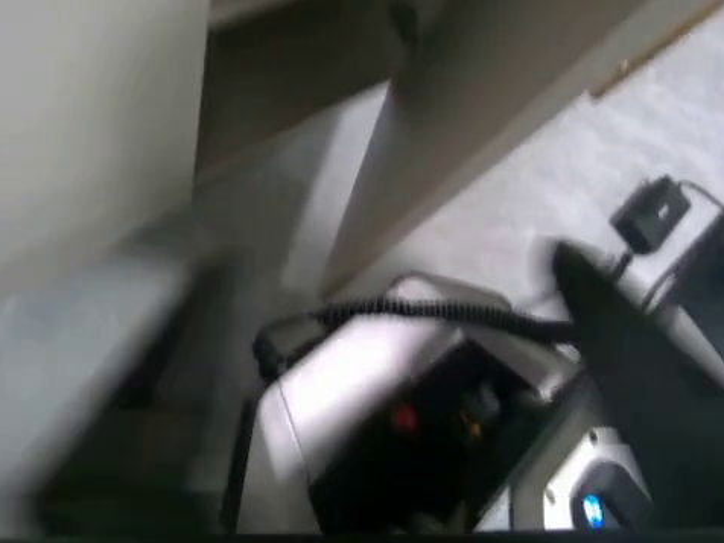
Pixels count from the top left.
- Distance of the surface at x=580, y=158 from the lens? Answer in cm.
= 102.8
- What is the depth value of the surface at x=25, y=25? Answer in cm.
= 27.2
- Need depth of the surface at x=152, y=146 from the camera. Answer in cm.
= 47.8
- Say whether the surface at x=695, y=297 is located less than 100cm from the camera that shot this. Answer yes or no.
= yes
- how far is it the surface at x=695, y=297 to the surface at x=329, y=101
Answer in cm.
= 52.5
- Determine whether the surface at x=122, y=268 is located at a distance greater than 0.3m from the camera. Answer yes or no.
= yes
